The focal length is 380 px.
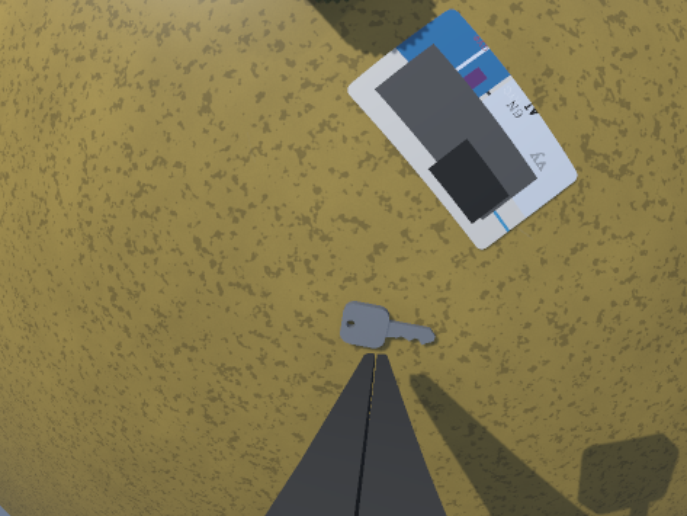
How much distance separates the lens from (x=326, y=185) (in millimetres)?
152

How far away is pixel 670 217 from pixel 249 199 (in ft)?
0.634

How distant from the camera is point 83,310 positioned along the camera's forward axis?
19.6cm

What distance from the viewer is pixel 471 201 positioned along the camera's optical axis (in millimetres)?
144

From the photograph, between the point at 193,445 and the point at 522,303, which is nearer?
the point at 522,303

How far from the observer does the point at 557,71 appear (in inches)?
4.80

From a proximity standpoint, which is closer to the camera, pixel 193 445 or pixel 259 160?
pixel 259 160

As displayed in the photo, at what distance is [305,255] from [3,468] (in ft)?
1.984

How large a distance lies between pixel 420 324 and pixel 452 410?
5.6 centimetres

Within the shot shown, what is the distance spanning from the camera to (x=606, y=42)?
113 millimetres

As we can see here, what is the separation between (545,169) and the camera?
5.31 inches

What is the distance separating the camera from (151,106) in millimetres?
151

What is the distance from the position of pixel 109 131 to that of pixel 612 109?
227mm

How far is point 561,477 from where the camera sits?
0.190 meters

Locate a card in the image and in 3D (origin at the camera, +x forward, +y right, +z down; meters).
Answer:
(465,127), at (0.135, 0.045, -0.051)

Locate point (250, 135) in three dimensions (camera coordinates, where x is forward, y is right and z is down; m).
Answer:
(0.150, -0.039, -0.050)

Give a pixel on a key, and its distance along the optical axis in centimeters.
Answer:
(376,326), 16.6 centimeters

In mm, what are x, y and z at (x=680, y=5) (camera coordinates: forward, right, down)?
(96, 145, -123)

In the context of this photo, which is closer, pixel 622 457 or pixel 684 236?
pixel 684 236
